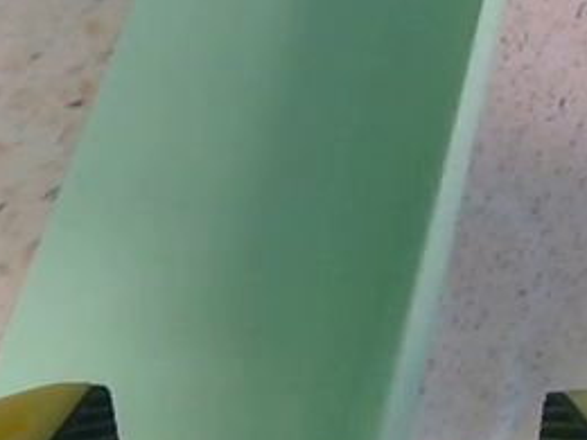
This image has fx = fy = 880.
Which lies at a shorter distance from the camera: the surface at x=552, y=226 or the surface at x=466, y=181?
surface at x=466, y=181
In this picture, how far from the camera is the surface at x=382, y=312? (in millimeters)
249
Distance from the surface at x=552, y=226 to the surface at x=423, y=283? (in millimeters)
81
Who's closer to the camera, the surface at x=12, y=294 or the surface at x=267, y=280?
surface at x=12, y=294
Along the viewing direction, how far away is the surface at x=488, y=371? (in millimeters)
314
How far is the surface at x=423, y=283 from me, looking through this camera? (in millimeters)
262
